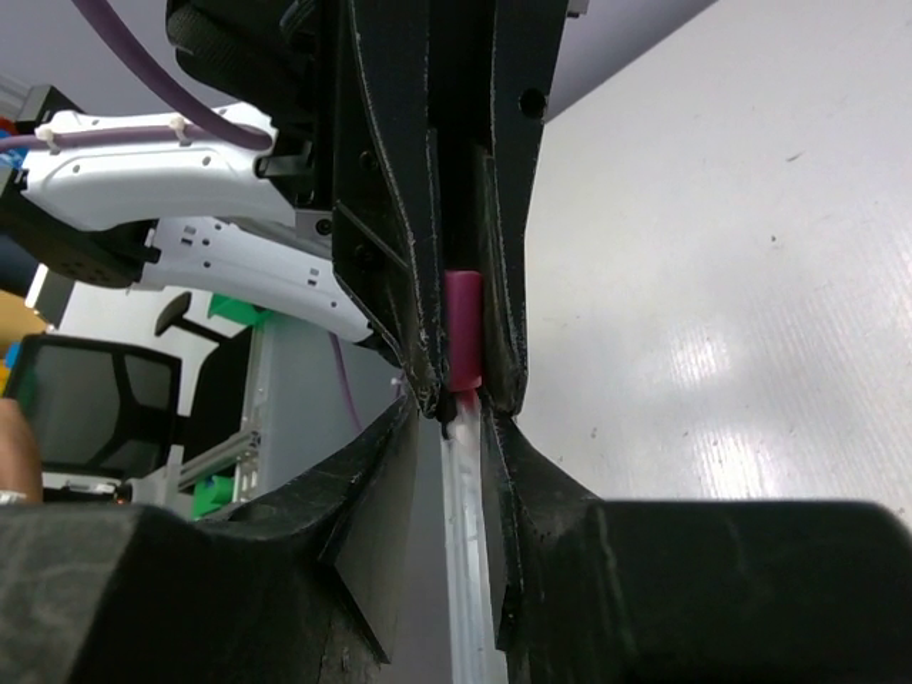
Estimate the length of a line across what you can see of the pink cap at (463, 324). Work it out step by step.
Physical size ≈ 2.9 cm
Edges: (463, 271), (463, 391)
Size in pixels = 391 - 271 = 120 px
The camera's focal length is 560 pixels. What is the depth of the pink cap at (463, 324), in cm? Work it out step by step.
Distance from the camera = focal length * physical size / size in pixels = 560 * 2.9 / 120 = 13.5 cm
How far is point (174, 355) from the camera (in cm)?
203.6
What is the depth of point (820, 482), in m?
0.37
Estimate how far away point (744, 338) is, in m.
0.44
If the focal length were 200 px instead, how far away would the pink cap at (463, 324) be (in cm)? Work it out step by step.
Distance from the camera = focal length * physical size / size in pixels = 200 * 2.9 / 120 = 4.8 cm
